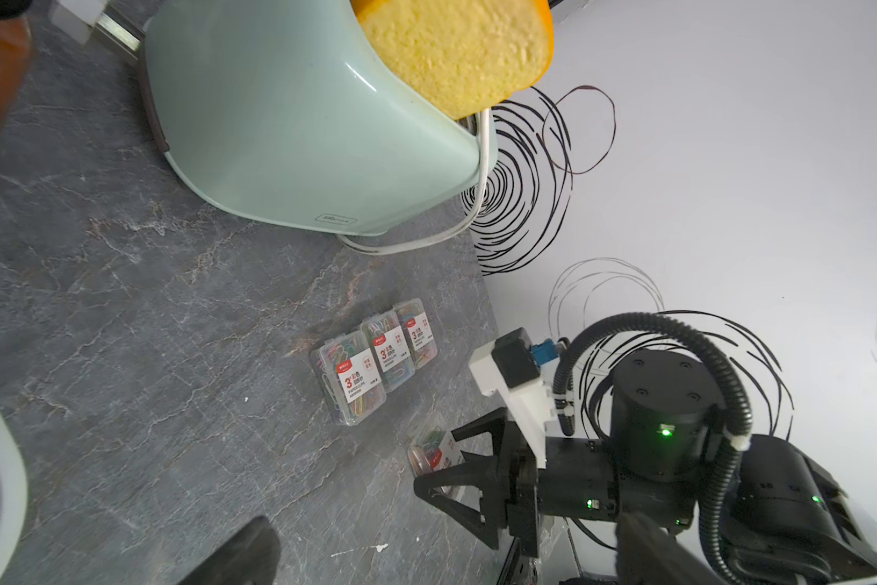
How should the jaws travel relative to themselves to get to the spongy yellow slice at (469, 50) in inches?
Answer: Right 0.5 inches / up 5.0 inches / forward 7.3 inches.
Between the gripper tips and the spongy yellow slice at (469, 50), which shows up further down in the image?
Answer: The gripper tips.
